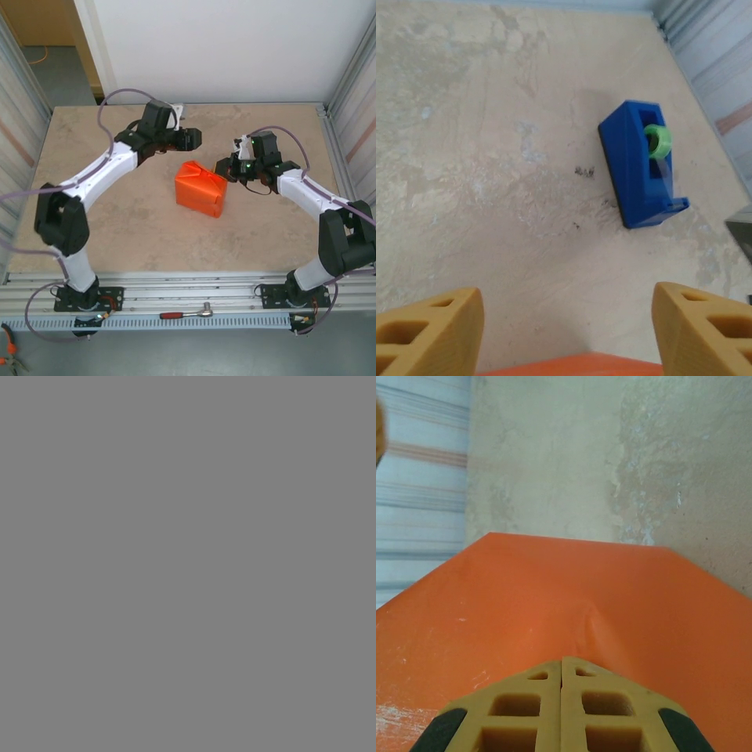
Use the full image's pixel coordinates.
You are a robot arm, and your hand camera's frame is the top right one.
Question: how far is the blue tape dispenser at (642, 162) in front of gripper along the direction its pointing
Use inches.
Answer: 10.6 inches

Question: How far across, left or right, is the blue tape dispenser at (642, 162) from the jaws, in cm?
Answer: right: 9.2 centimetres

